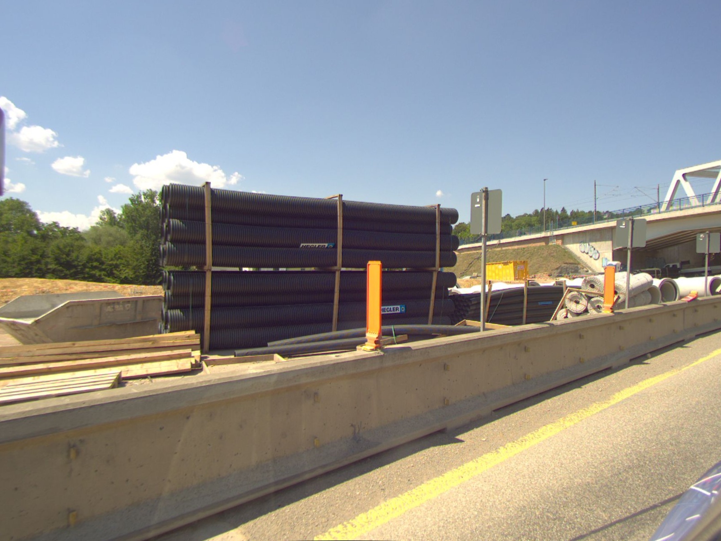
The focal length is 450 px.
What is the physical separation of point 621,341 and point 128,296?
384 inches

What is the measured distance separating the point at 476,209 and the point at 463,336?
4178 mm

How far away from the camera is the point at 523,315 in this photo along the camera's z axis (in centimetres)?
1158

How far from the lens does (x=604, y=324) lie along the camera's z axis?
21.9ft

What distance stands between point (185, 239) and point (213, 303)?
118 cm

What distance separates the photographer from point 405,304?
31.0 ft

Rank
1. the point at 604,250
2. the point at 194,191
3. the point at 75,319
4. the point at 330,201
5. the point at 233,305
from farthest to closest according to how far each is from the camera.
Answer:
the point at 604,250 → the point at 75,319 → the point at 330,201 → the point at 233,305 → the point at 194,191

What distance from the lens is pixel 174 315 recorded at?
7.13 meters

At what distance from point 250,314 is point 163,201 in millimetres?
2317

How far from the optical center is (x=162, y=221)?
7413mm

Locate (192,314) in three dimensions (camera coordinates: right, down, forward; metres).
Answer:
(-2.77, 0.70, 7.27)

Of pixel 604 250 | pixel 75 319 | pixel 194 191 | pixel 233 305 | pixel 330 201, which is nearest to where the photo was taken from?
pixel 194 191

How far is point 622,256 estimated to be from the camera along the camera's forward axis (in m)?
59.9

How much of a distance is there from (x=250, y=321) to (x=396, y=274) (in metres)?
3.20

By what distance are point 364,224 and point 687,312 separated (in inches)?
275

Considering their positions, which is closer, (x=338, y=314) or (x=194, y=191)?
(x=194, y=191)

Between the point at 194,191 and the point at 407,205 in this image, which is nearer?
the point at 194,191

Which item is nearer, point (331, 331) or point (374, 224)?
point (331, 331)

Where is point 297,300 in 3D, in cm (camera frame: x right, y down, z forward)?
(-119, 53, 839)

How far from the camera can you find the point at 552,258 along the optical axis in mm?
62230

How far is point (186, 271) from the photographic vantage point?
7563 mm

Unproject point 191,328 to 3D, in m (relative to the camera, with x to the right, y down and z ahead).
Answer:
(-2.79, 0.92, 7.30)

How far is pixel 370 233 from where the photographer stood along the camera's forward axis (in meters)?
8.84
